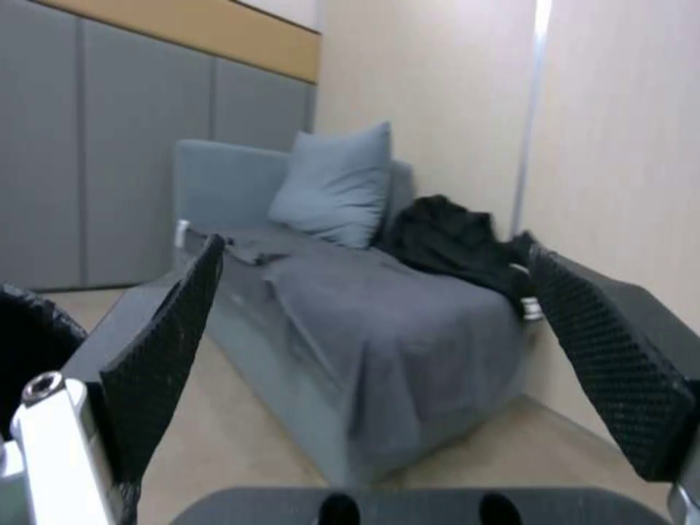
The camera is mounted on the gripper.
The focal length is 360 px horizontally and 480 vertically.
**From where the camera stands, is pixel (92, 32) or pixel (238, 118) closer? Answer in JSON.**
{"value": "pixel (92, 32)"}

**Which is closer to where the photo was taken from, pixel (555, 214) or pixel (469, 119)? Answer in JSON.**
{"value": "pixel (555, 214)"}

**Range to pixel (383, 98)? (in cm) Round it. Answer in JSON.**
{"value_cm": 165}

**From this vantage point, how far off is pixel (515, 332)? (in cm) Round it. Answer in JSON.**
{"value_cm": 99}

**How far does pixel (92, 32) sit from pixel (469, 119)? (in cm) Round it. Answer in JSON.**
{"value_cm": 147}

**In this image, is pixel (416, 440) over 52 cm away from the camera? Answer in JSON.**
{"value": true}

